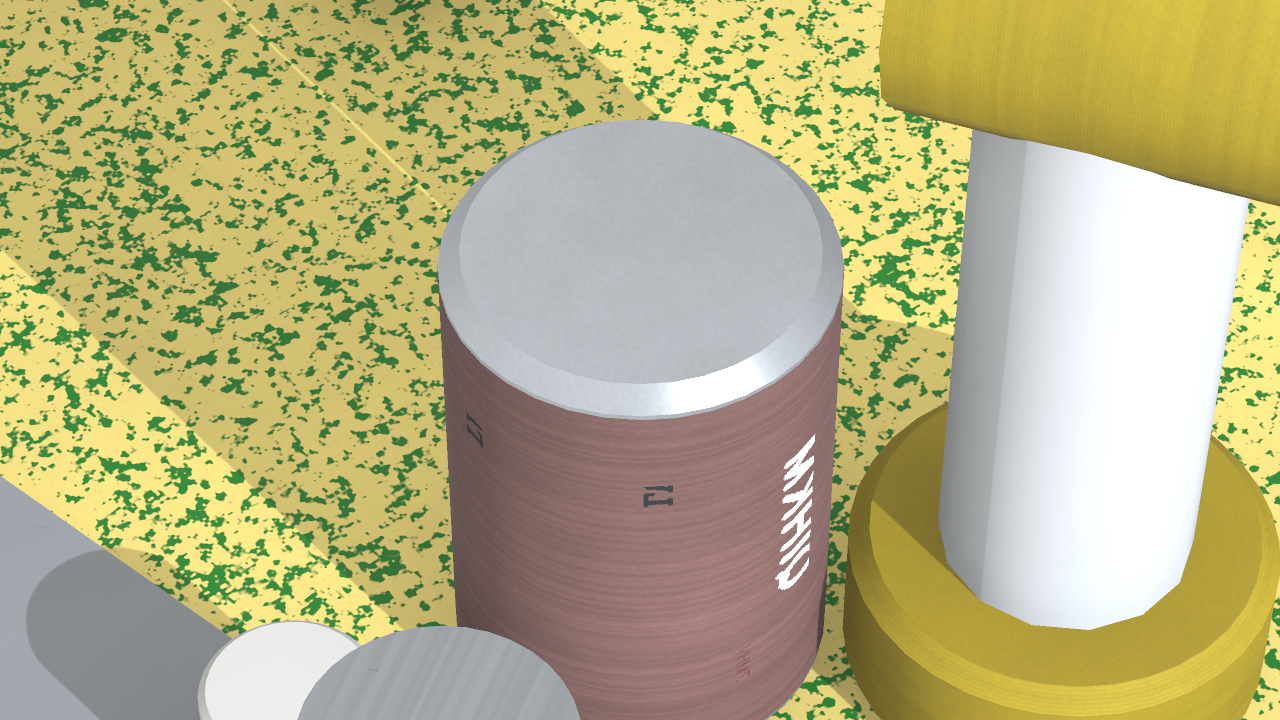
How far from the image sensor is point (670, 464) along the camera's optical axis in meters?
0.714

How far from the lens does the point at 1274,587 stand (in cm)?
77.3

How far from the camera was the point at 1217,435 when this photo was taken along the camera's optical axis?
84.1 cm

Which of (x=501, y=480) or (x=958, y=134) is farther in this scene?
(x=958, y=134)

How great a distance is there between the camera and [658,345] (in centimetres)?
70.9

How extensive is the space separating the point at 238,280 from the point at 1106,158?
0.262 metres

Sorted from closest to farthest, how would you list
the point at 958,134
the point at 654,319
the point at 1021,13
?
the point at 1021,13 < the point at 654,319 < the point at 958,134

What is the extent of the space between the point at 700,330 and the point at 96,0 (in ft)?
0.882

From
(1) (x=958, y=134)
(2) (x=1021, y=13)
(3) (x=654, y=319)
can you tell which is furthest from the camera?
(1) (x=958, y=134)

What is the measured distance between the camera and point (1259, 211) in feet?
2.901

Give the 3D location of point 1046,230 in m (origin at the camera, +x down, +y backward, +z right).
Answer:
(-0.022, -0.686, 0.070)

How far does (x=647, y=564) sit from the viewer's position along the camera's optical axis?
73.4 cm

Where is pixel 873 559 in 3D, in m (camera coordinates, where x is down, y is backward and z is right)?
(0.039, -0.773, 0.045)

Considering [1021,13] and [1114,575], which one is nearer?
[1021,13]

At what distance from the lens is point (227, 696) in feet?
2.464

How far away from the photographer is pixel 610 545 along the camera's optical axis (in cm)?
73.1

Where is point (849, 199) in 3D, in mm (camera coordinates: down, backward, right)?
(-36, -887, 46)

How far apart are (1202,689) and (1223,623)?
0.044ft

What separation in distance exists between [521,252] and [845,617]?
0.117 meters

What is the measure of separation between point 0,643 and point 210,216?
0.409 feet

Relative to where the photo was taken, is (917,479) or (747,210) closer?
(747,210)

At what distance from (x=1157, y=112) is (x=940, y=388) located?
0.210 meters

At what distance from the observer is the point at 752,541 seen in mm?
739
